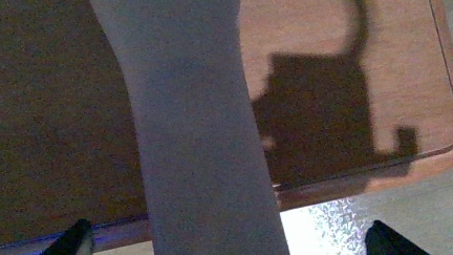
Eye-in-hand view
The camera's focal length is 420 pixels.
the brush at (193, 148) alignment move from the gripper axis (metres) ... left by 0.008, up by 0.022
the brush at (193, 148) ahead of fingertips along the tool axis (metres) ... 0.005
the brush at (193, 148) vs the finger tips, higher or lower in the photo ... higher
